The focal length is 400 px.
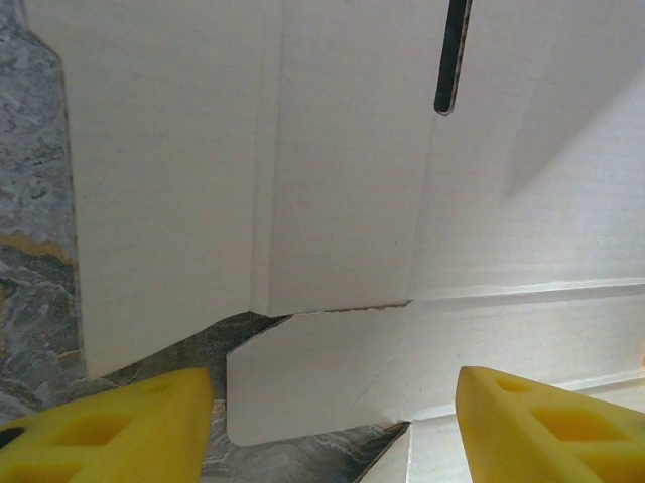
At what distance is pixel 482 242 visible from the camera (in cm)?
11.8

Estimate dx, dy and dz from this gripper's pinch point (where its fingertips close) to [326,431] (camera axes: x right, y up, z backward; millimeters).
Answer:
(-2, -19, -19)

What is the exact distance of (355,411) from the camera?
0.11 m

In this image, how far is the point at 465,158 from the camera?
111mm

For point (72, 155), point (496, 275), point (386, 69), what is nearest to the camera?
point (72, 155)

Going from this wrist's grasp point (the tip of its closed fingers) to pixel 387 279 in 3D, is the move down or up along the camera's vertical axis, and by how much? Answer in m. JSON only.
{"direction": "up", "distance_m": 0.025}

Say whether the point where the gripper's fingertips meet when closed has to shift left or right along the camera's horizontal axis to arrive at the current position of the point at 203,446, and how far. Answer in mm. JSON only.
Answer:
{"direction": "left", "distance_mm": 29}

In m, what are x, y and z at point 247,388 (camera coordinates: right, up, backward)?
(-0.021, -0.038, -0.101)

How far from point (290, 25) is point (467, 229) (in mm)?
72

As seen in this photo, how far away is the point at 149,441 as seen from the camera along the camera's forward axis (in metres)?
0.06

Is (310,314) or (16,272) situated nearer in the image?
(16,272)

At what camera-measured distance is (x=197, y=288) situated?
9.2cm

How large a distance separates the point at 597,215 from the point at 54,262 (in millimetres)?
157

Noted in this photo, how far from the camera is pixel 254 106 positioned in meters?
0.09

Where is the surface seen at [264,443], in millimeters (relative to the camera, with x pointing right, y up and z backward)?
(-17, -54, -106)

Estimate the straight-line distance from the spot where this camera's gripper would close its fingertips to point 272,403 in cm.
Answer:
2.1

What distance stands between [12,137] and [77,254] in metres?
0.03

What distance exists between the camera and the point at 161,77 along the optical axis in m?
0.08

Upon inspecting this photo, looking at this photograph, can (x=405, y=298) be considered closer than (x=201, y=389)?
No

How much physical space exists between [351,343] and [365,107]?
2.47 inches

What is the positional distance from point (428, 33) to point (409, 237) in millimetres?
53

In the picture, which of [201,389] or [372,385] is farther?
[372,385]

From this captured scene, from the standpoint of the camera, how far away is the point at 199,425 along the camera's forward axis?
86 millimetres

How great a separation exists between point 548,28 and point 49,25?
124mm

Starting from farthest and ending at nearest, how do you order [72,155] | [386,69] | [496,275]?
[496,275] > [386,69] > [72,155]

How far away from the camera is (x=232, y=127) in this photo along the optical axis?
0.290 feet

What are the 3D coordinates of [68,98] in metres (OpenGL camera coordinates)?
(-0.051, 0.028, -0.076)
